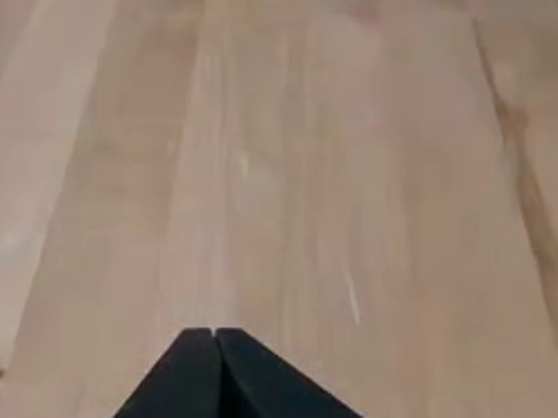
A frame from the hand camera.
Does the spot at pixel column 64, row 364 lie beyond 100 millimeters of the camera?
yep

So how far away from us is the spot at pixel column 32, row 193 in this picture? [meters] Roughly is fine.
around 0.29 meters

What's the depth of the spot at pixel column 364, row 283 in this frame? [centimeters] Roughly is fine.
around 28 centimeters

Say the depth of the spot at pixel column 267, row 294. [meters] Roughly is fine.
around 0.27 meters

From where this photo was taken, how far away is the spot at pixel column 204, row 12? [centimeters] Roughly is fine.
around 40 centimeters

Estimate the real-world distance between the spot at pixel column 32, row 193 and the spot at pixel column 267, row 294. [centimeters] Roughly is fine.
around 11 centimeters

